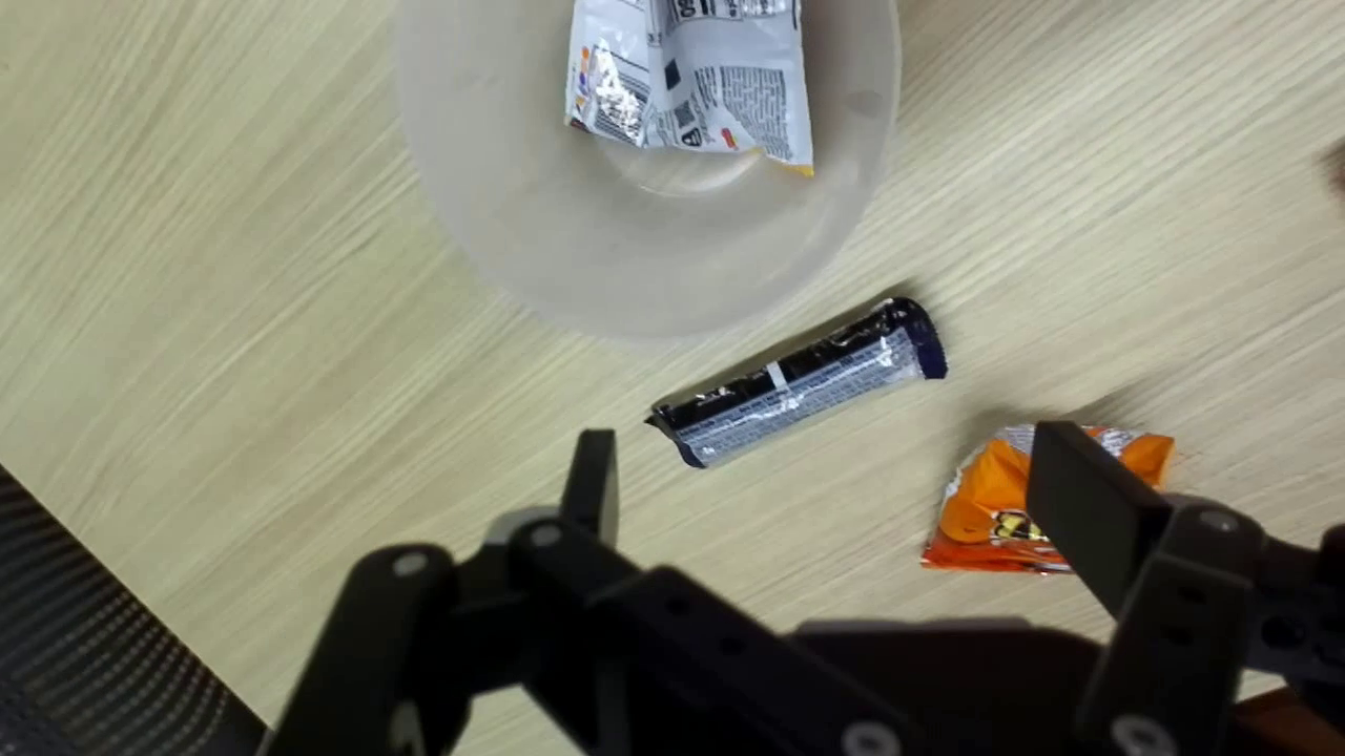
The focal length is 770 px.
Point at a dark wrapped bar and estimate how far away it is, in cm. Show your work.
Pixel: (806, 386)
Edges: (664, 433), (935, 330)
Span in pixels = √((935 - 664)² + (433 - 330)²) = 290 px
Actual span ≈ 15.3 cm
Distance = focal length × actual span / span in pixels = 770 × 15.3 / 290 = 40.6 cm
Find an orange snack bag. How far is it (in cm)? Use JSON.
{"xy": [981, 510], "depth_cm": 36.6}
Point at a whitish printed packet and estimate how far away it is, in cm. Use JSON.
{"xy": [715, 96], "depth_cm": 34.8}
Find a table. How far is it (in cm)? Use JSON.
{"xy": [315, 315], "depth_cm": 47.5}
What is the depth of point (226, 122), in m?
0.44
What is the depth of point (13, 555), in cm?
67.2
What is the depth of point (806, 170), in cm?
35.2
